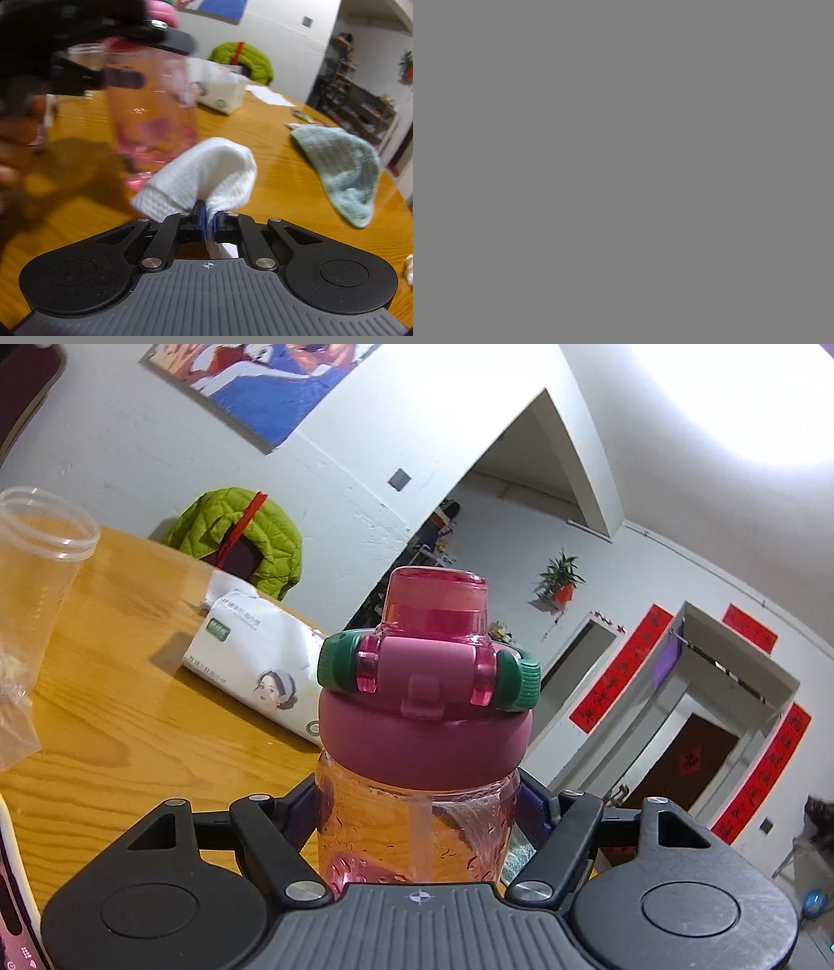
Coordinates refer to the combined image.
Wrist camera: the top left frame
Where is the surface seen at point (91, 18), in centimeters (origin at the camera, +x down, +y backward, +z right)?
(-7.2, -6.1, -6.0)

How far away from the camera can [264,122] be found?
38.8 cm

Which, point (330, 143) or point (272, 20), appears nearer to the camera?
point (330, 143)

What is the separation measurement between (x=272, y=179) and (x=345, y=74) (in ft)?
12.160

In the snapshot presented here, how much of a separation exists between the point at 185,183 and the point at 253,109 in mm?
358

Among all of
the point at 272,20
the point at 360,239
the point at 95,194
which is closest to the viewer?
the point at 95,194

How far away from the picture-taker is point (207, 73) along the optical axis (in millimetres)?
341

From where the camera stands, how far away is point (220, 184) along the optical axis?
129mm

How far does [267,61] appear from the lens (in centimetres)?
129.0

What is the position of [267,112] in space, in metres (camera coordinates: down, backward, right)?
(-0.120, -0.441, 0.135)

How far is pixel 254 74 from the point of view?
1.306 meters

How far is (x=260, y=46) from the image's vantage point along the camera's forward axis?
1360 mm

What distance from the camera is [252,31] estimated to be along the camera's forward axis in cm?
128.2

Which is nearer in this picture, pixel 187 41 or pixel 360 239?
pixel 187 41

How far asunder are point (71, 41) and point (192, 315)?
0.130 metres

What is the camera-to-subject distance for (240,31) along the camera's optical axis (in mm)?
1293

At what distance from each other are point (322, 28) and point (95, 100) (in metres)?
1.853
